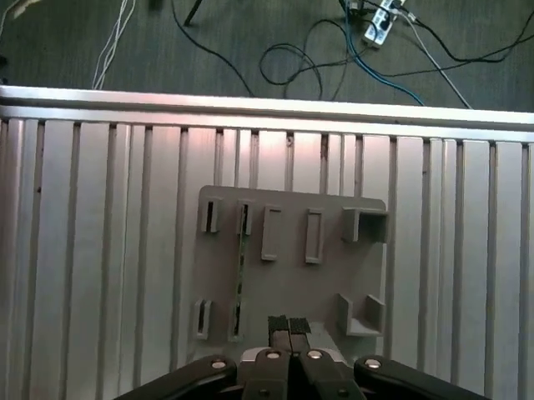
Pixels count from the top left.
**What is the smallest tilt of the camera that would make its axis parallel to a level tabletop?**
86°

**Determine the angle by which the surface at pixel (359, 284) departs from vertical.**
89°

